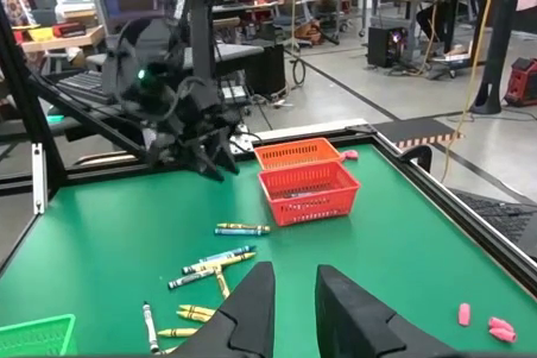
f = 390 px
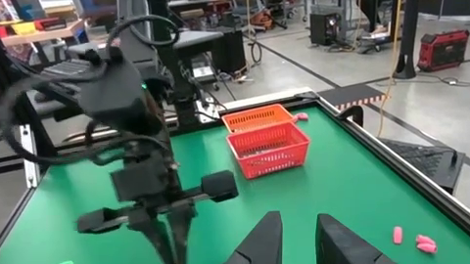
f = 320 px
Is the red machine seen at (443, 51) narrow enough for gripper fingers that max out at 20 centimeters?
no
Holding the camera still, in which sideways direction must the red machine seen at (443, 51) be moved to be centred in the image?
left
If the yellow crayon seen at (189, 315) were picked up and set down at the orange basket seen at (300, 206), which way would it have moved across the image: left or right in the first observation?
right
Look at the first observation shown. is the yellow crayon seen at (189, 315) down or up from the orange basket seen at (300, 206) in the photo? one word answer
down
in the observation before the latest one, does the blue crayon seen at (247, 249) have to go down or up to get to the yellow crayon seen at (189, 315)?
down
